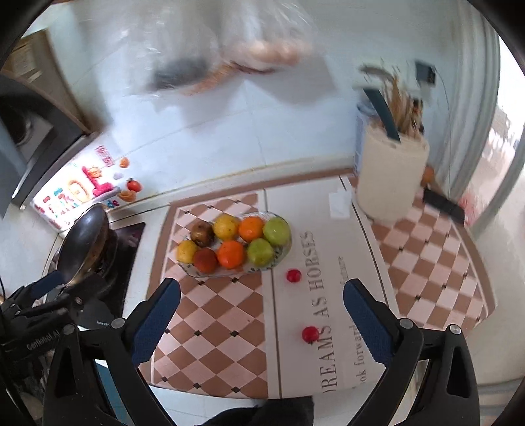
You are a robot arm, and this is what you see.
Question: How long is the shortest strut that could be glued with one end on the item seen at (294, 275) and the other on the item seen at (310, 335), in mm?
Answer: 95 mm

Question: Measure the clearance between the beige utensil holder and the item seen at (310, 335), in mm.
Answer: 283 mm

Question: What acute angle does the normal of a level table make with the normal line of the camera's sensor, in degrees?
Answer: 42°

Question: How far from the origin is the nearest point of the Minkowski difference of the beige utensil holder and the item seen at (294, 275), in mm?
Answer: 217 mm

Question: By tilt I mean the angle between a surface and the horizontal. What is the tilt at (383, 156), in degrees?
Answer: 89°

